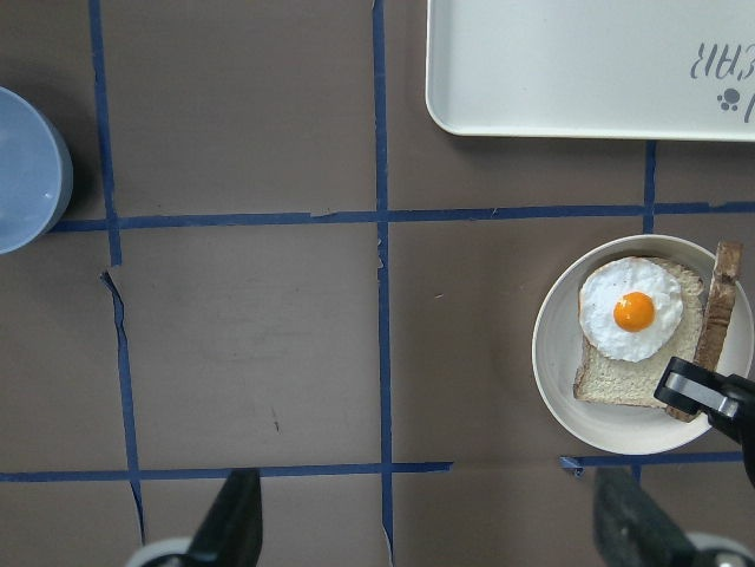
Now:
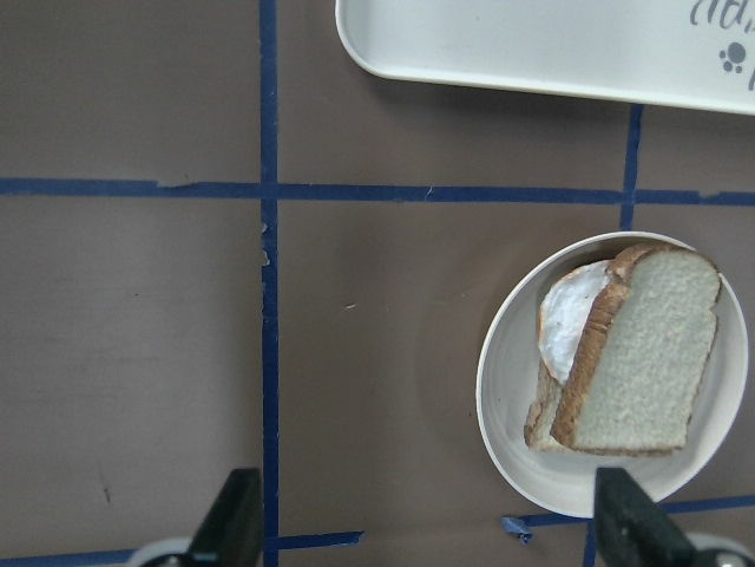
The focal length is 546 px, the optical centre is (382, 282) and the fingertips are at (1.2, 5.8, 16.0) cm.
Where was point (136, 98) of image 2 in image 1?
[297, 161]
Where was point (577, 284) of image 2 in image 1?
[607, 275]
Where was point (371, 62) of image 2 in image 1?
[449, 125]
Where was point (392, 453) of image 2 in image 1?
[472, 403]
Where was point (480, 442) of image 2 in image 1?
[539, 396]
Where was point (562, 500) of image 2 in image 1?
[607, 442]
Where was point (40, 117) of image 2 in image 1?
[239, 177]
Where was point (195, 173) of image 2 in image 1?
[333, 206]
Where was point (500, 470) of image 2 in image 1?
[557, 418]
